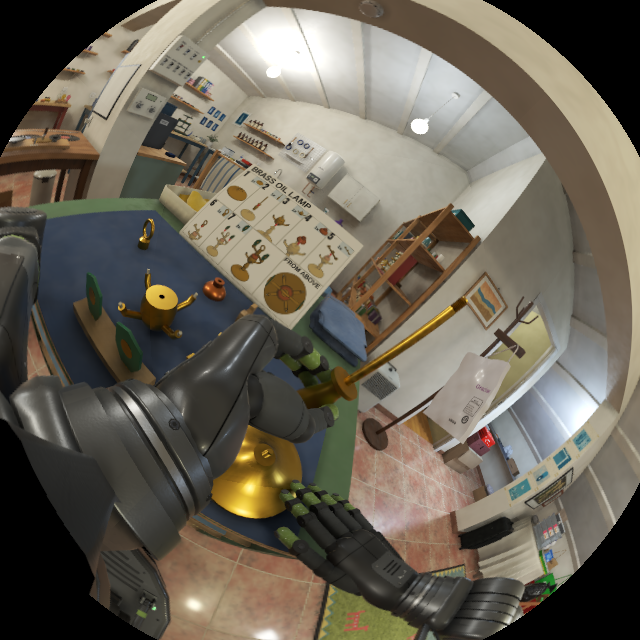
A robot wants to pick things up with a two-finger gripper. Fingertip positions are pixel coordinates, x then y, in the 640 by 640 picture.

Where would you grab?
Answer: [[133, 302], [180, 328]]

